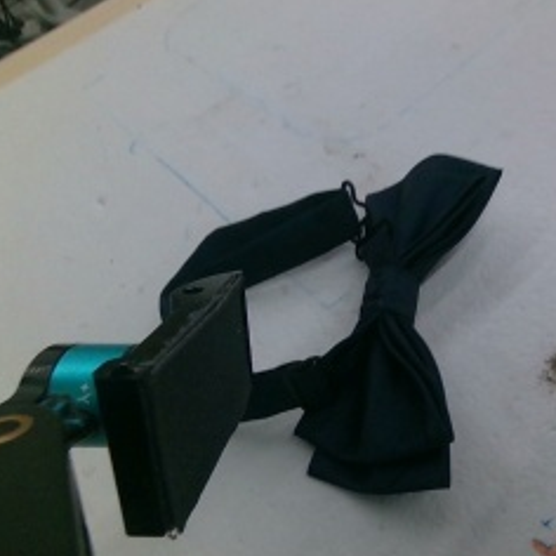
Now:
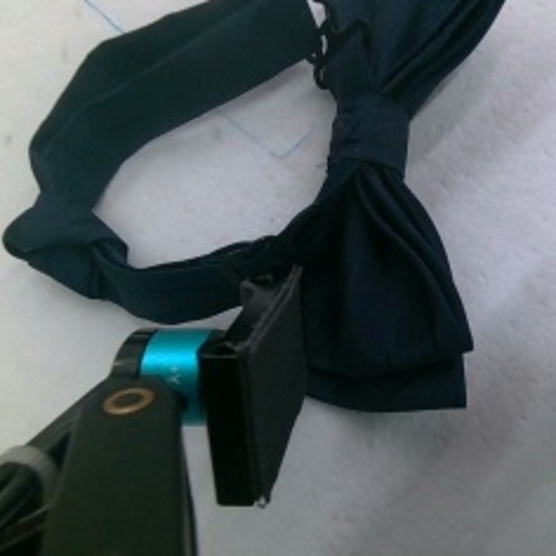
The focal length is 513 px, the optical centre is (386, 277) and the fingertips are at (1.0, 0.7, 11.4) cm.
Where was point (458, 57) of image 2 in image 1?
[454, 241]
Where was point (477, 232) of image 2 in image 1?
[469, 364]
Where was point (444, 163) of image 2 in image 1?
[445, 314]
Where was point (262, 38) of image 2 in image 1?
[322, 228]
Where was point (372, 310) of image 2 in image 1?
[384, 415]
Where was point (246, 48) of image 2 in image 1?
[310, 234]
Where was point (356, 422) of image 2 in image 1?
[370, 508]
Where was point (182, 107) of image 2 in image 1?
[262, 270]
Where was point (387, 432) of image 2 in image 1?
[394, 517]
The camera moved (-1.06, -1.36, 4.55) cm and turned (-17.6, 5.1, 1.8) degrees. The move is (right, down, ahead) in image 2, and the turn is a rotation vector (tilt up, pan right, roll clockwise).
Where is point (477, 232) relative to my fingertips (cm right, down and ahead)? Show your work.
Match in image 1: (469, 364)
Lens distortion: small
Without the rotation = (469, 364) rotated by (17.6, -5.1, -1.8) degrees = (422, 203)
Disparity in x = 422 - 477 = -55 px
Pixels from centre = 422 - 386 = 36 px
Depth = (focal length * move right - pixels from centre * move ahead) / disparity = (513 * (-1.06) - 36 * 4.55) / (-55) = (-543.78 - 163.8) / (-55) = -707.58 / (-55) = 12.9 cm
Right of the camera = (x - centre x) * depth / focal length = (477 - 386) * 12.9 / 513 = 2.3 cm
Down from the camera = (y - centre y) * depth / focal length = (232 - 277) * 12.9 / 513 = -1.1 cm
Offset = (right, down, depth) - fingertips = (2.3, -1.1, 12.9) - (1.0, 0.7, 11.4) = (1.3, -1.8, 1.5) cm
Between the fingers? no
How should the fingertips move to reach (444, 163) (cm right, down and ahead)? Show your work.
Match in image 1: (445, 314)
Lens distortion: small
Without the rotation = (445, 314) rotated by (17.6, -5.1, -1.8) degrees = (398, 153)
Disparity in x = 398 - 444 = -46 px
Pixels from centre = 398 - 386 = 12 px
Depth = (focal length * move right - pixels from centre * move ahead) / disparity = (513 * (-1.06) - 12 * 4.55) / (-46) = (-543.78 - 54.6) / (-46) = -598.38 / (-46) = 13.0 cm
Right of the camera = (x - centre x) * depth / focal length = (444 - 386) * 13.0 / 513 = 1.5 cm
Down from the camera = (y - centre y) * depth / focal length = (163 - 277) * 13.0 / 513 = -2.9 cm
Offset = (right, down, depth) - fingertips = (1.5, -2.9, 13.0) - (1.0, 0.7, 11.4) = (0.5, -3.6, 1.6) cm
Between the fingers? no
